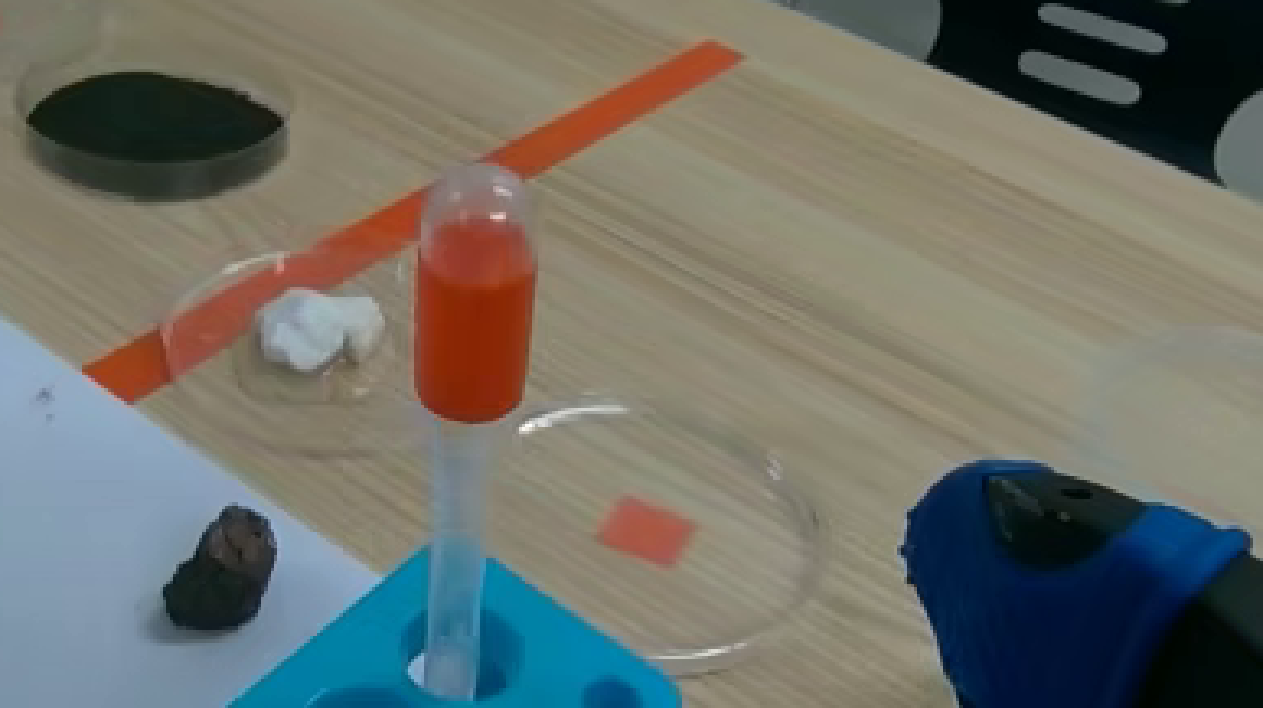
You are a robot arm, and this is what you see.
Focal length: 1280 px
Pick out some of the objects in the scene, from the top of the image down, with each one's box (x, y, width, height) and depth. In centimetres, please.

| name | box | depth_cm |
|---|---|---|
| black powder | [26, 69, 261, 130] | 42.5 |
| plastic pipette | [414, 166, 124, 532] | 12.4 |
| clear petri dish | [160, 251, 264, 206] | 34.8 |
| white plastic object | [255, 287, 130, 88] | 34.6 |
| white cotton ball | [255, 287, 91, 88] | 34.6 |
| white cotton ball | [333, 297, 52, 68] | 35.3 |
| clear petri dish | [490, 398, 336, 277] | 32.6 |
| white plastic object | [421, 421, 82, 280] | 15.8 |
| dark rock | [163, 506, 114, 124] | 27.5 |

